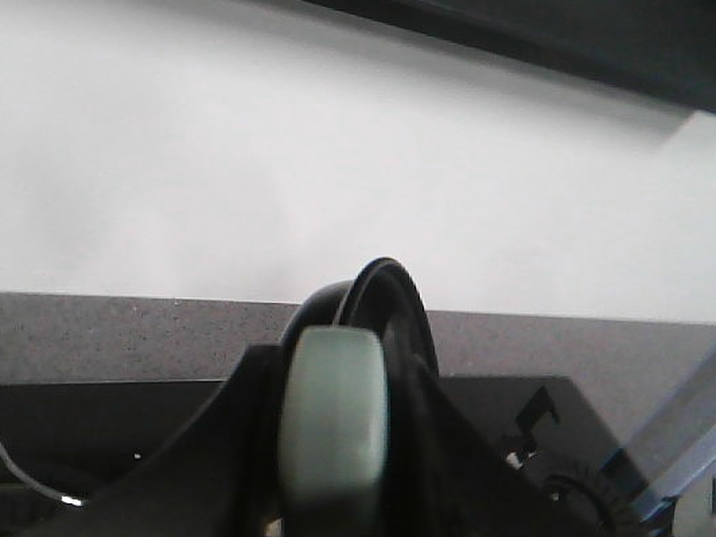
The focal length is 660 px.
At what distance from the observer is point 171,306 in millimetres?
599

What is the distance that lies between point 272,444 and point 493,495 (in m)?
0.04

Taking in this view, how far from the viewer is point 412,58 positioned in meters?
0.52

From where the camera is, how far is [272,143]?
527mm

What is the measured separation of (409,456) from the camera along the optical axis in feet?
0.31

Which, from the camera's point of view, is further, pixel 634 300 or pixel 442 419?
pixel 634 300

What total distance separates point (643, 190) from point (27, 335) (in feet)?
2.08

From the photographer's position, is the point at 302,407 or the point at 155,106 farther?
the point at 155,106

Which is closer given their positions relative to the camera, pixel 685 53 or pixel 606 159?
pixel 685 53

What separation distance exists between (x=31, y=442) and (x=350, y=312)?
329 millimetres

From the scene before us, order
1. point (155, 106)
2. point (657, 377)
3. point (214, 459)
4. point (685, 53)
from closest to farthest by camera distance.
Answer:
point (214, 459)
point (155, 106)
point (685, 53)
point (657, 377)

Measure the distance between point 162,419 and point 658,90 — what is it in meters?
0.48

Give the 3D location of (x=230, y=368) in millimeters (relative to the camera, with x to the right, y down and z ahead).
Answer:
(-110, 86, 570)

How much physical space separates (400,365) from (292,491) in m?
0.03

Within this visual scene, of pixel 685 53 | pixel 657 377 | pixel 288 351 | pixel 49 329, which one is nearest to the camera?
pixel 288 351

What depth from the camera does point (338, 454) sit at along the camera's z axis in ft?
0.30

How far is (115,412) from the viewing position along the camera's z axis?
48.3 centimetres

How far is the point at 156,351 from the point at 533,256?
0.43 m

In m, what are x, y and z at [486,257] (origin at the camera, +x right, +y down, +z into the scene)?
(0.142, -0.012, 0.733)

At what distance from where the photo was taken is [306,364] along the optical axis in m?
0.10

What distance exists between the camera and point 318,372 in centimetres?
9.9

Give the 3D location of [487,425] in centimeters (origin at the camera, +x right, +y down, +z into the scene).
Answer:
(12.4, 15.0, 64.2)

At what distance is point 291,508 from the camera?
0.09m
